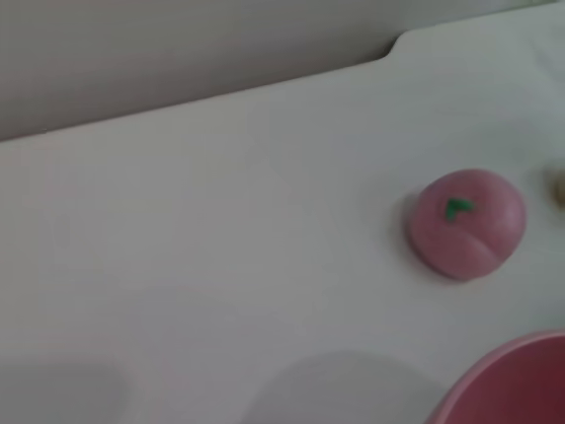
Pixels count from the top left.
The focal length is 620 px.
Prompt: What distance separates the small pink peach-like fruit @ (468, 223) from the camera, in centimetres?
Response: 34.7 centimetres.

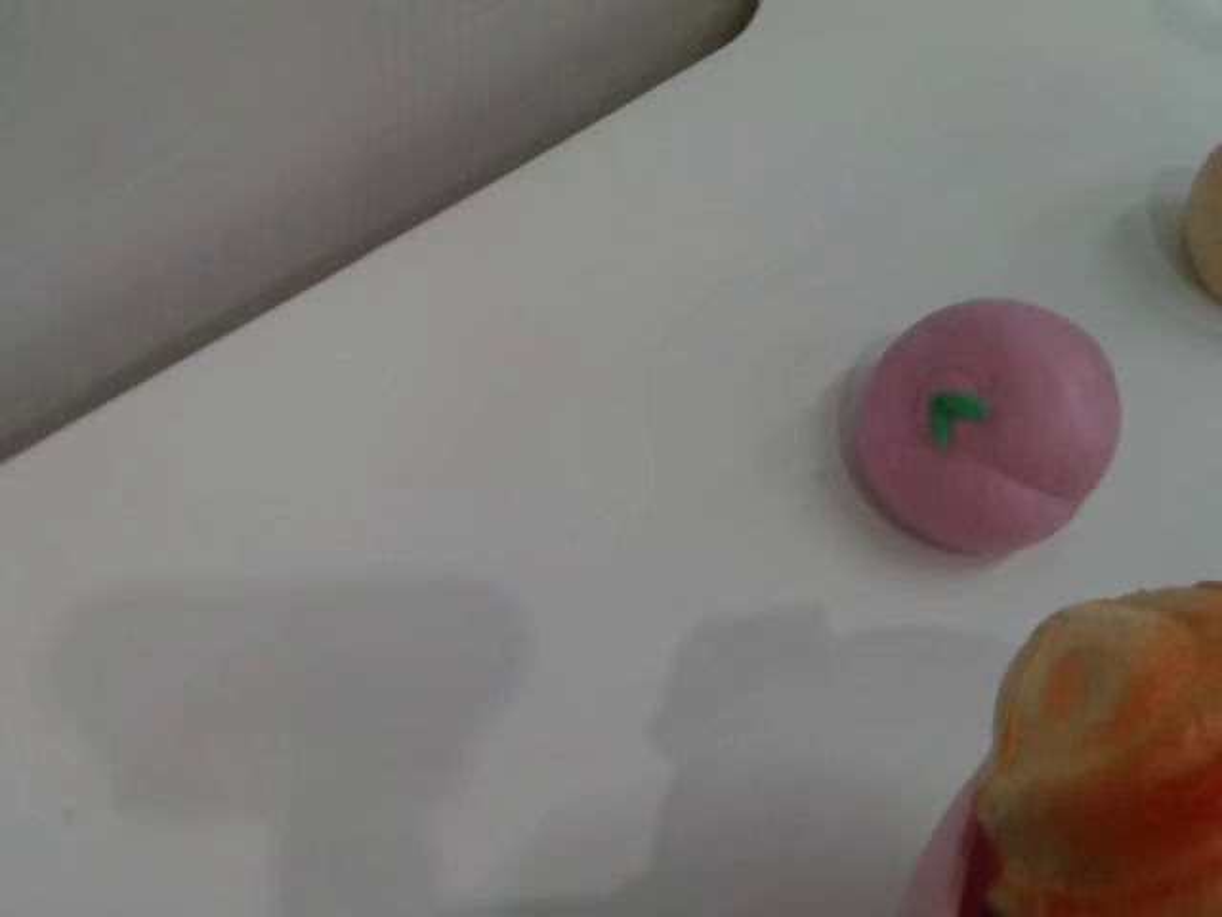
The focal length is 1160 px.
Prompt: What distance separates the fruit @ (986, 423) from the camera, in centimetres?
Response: 28.2 centimetres.

